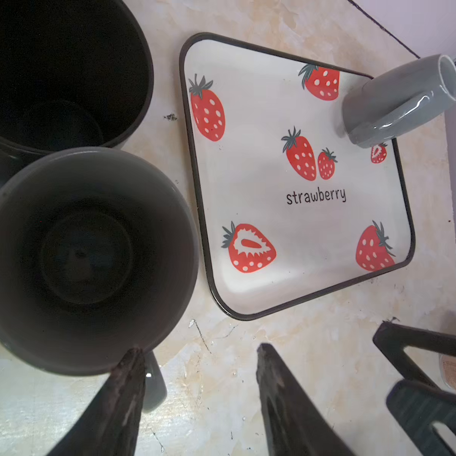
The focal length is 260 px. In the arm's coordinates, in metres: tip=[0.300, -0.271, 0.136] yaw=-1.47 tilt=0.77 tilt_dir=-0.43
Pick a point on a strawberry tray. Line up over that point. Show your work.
Strawberry tray: at (305, 212)
Spot straight below the gripper: (126, 312)
Offset right in the image ≈ 0.204 m
Offset up in the image ≈ 0.091 m
Image right, in the arm's axes = (cos(yaw), sin(yaw)) = (cos(-1.47), sin(-1.47)) = (0.101, -0.995)
Image up, in the arm's axes = (-sin(yaw), cos(yaw)) = (0.995, 0.101)
Move = offset right · image right + offset up · image up = 0.204 · (0.101, -0.995) + 0.091 · (0.995, 0.101) = (0.111, -0.194) m
New position = tip + move = (0.300, -0.271) + (0.111, -0.194) = (0.411, -0.465) m
Distance to move = √(0.111² + (-0.194)²) = 0.224 m
Lined up to begin with (within 0.02 m)? 0.224 ≥ 0.02, so no
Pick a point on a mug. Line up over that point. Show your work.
Mug: at (399, 100)
Spot straight below the gripper: (126, 312)
Offset right in the image ≈ 0.294 m
Offset up in the image ≈ 0.213 m
Image right, in the arm's axes = (cos(yaw), sin(yaw)) = (cos(-1.47), sin(-1.47)) = (0.101, -0.995)
Image up, in the arm's axes = (-sin(yaw), cos(yaw)) = (0.995, 0.101)
Move = offset right · image right + offset up · image up = 0.294 · (0.101, -0.995) + 0.213 · (0.995, 0.101) = (0.242, -0.271) m
New position = tip + move = (0.300, -0.271) + (0.242, -0.271) = (0.542, -0.542) m
Distance to move = √(0.242² + (-0.271)²) = 0.363 m
Lined up to begin with (within 0.02 m)? 0.363 ≥ 0.02, so no
